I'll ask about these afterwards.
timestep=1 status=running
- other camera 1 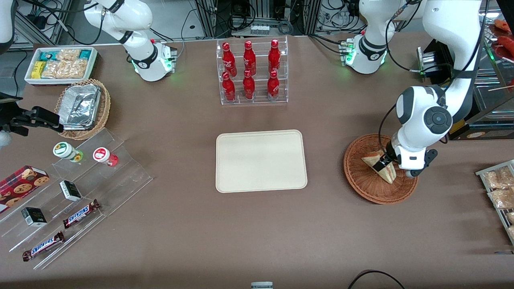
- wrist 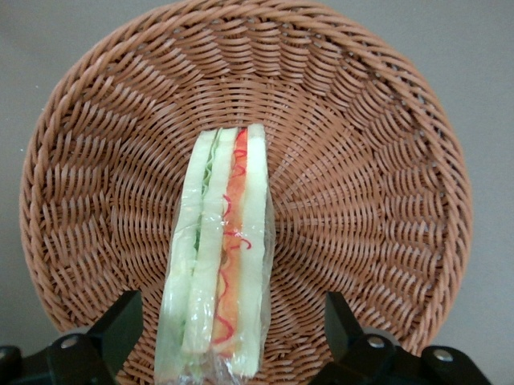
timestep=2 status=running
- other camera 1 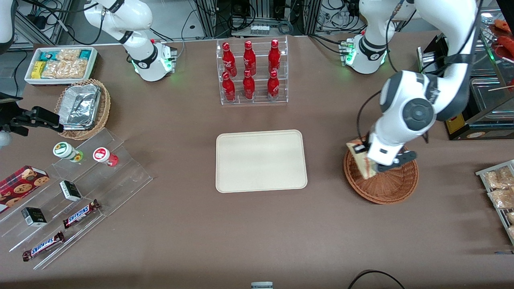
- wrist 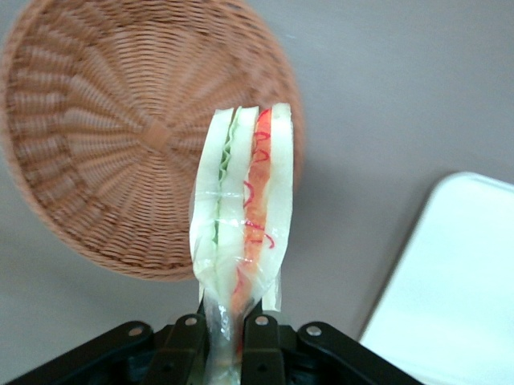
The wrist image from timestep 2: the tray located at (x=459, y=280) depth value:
14 in
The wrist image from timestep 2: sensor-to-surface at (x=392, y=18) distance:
11 in
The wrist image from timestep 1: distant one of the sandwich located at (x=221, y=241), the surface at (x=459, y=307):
the surface at (x=459, y=307)
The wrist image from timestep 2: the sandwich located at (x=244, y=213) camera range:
5 in
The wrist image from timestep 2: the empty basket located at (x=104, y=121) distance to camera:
13 in
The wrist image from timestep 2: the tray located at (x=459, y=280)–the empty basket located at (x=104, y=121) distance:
17 in
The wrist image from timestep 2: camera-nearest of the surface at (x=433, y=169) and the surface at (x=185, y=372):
the surface at (x=185, y=372)
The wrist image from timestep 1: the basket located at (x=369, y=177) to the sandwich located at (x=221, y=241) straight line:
5 in
